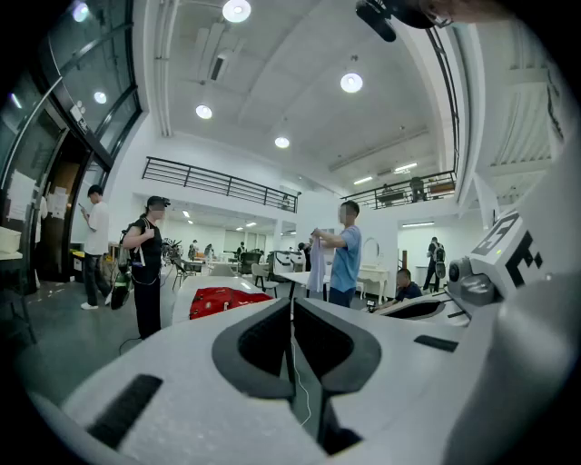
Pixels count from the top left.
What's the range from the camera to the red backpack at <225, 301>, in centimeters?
55.1

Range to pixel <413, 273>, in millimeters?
3351

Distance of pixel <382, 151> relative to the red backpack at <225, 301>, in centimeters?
716.2

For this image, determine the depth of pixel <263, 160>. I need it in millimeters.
5429

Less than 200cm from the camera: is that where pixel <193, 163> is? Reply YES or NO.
NO

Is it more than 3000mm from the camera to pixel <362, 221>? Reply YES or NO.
YES

